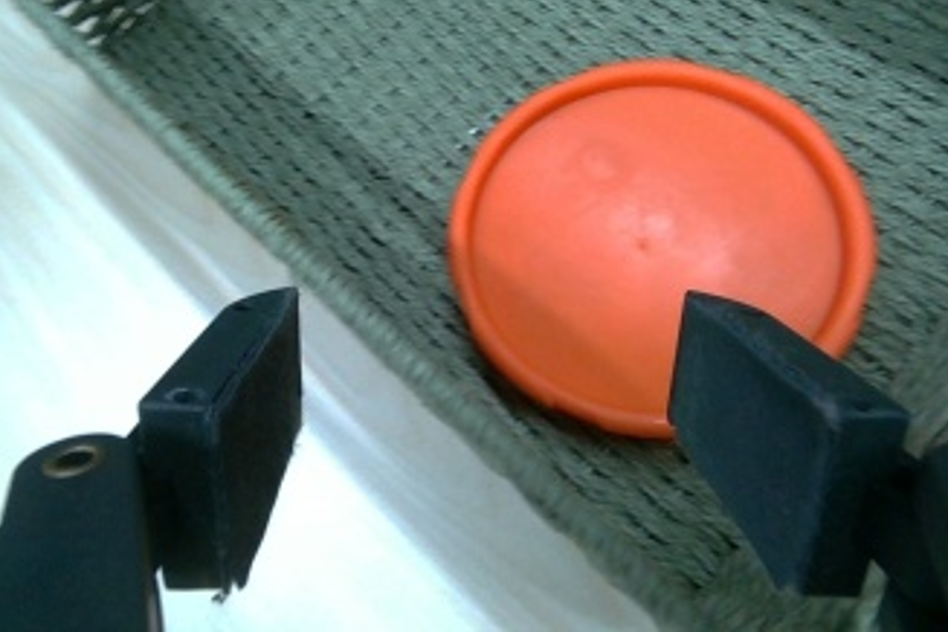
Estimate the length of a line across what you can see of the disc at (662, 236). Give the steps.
Real size ≈ 14.7 cm
Edge pixels: (473, 330), (837, 151)
Apparent size = √((837 − 473)² + (330 − 151)²) = 406 px
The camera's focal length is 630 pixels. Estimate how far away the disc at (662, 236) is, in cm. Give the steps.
Distance from the camera = focal length × real size ÷ apparent size = 630 × 14.7 ÷ 406 = 22.8 cm
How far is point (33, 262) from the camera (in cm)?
31.3
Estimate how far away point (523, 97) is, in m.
0.28
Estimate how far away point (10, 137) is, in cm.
34.1
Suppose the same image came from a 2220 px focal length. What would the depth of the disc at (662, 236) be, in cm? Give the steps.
Distance from the camera = focal length × real size ÷ apparent size = 2220 × 14.7 ÷ 406 = 80.4 cm
